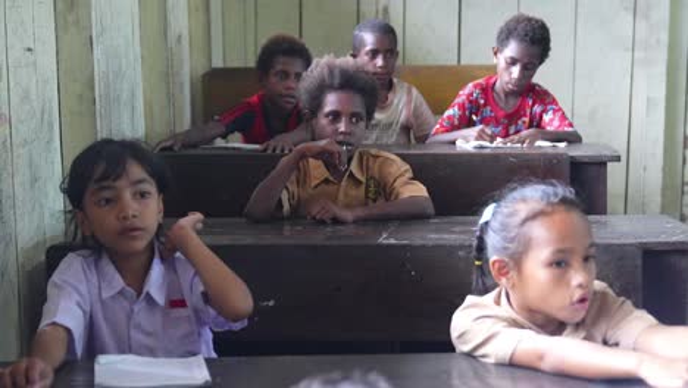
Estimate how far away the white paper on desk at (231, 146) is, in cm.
324.9
